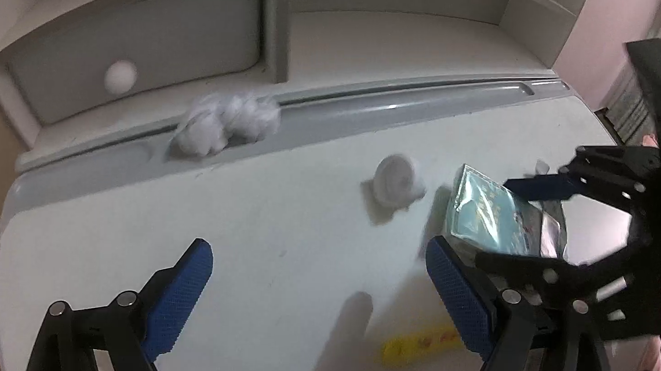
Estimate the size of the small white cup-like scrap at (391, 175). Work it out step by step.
Physical size ~ 3.2 cm
Opposite edges: (384, 157), (406, 207)
Apparent size = sqrt((406 - 384)**2 + (207 - 157)**2) = 55 px
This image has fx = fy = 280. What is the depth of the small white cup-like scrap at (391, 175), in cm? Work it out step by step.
Distance = focal length * physical size / apparent size = 280 * 3.2 / 55 = 16.3 cm
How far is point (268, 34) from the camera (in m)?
0.197
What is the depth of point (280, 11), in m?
0.174
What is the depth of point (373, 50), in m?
0.275
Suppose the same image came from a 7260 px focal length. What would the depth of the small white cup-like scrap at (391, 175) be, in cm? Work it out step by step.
Distance = focal length * physical size / apparent size = 7260 * 3.2 / 55 = 422.4 cm
